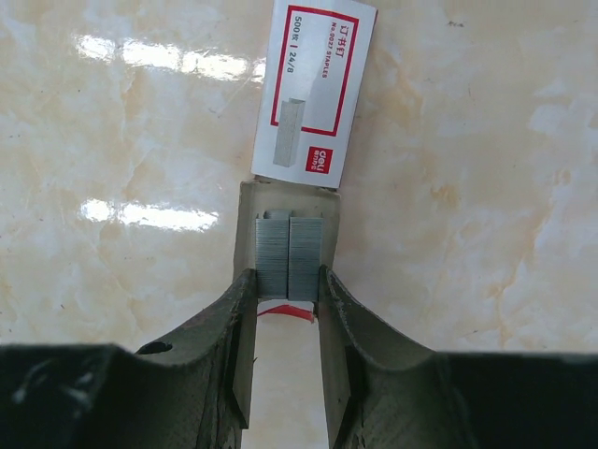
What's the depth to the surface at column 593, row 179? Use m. 0.174 m
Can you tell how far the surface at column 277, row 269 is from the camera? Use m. 0.145 m
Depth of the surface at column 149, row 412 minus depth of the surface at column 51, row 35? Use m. -0.103 m
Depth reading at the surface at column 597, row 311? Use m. 0.198 m
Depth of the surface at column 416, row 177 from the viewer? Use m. 0.169 m
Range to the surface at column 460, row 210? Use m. 0.175 m
